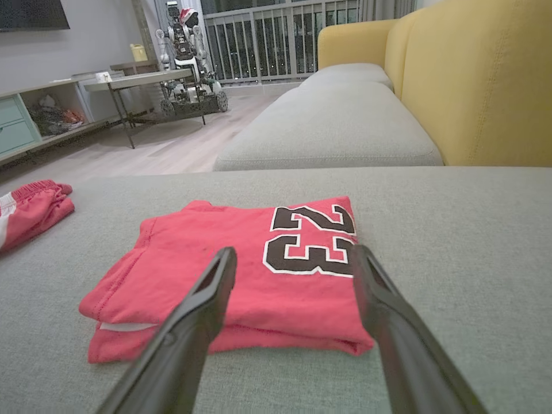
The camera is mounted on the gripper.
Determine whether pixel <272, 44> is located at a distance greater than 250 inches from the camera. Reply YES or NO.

NO

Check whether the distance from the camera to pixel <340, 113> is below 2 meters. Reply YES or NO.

YES

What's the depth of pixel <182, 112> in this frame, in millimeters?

2979

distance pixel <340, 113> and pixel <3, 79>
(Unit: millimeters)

2636

